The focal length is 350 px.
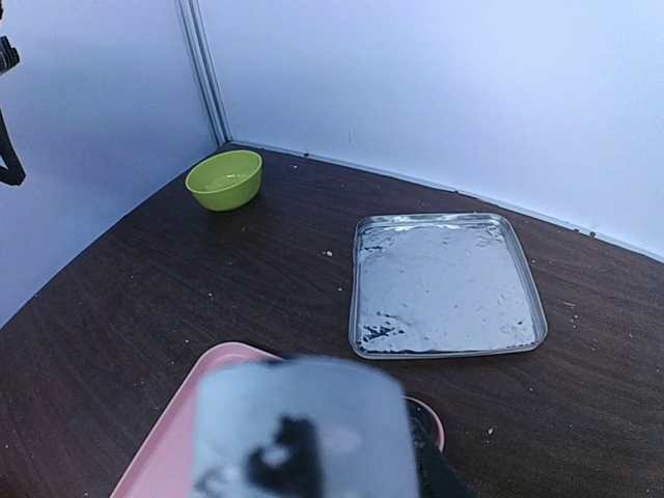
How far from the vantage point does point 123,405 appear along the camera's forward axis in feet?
0.894

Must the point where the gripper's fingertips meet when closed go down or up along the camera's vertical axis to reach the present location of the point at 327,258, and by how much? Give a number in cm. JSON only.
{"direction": "up", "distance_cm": 4.1}

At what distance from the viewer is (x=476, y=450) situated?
0.728ft

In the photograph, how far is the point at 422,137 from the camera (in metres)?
0.472

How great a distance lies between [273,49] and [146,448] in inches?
22.22

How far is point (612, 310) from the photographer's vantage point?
0.289 m

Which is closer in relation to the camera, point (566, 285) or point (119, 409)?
point (119, 409)

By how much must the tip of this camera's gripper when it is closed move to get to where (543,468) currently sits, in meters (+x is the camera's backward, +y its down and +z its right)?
(-0.107, 0.115, 0.156)

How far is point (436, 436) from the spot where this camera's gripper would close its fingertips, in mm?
176

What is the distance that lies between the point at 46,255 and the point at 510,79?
0.723 metres

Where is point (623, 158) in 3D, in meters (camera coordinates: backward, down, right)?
(-0.316, -0.106, 0.344)

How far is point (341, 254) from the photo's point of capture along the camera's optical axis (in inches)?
15.59

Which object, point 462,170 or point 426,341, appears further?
point 462,170

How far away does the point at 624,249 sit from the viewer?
1.139 ft

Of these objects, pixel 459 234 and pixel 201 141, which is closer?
pixel 459 234

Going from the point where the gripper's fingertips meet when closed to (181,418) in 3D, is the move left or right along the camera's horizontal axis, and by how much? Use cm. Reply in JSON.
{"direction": "left", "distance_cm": 13.7}

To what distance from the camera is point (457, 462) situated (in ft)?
0.718

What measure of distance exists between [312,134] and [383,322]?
376mm

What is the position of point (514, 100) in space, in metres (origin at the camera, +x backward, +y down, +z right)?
(-0.363, -0.177, 0.214)

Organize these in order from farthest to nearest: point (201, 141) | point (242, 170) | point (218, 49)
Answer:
point (201, 141) > point (218, 49) > point (242, 170)

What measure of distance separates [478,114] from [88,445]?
571 mm

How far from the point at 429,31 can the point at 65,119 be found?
1.790 feet

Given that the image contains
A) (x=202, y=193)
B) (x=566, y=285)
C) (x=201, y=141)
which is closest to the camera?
(x=566, y=285)

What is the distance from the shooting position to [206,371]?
0.965 feet

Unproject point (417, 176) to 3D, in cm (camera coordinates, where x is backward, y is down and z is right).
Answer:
(-52.1, -10.6, 12.3)

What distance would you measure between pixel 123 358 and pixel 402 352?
28.4 centimetres

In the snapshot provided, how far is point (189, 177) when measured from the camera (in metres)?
0.469
